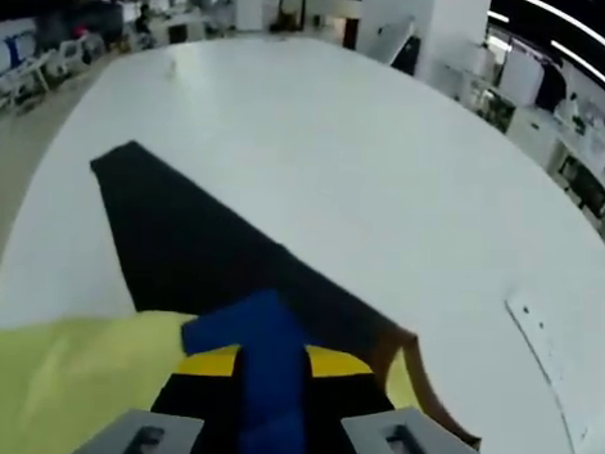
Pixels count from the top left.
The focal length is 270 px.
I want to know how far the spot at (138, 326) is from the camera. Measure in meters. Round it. Approx. 0.17 meters
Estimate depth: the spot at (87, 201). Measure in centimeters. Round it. Approx. 28 centimeters
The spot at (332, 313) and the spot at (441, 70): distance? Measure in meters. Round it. Approx. 2.72 meters
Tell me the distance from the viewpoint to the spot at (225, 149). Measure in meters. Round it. Approx. 0.38 meters
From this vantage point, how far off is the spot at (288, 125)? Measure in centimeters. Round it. Approx. 45 centimeters
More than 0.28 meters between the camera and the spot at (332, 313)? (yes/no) No
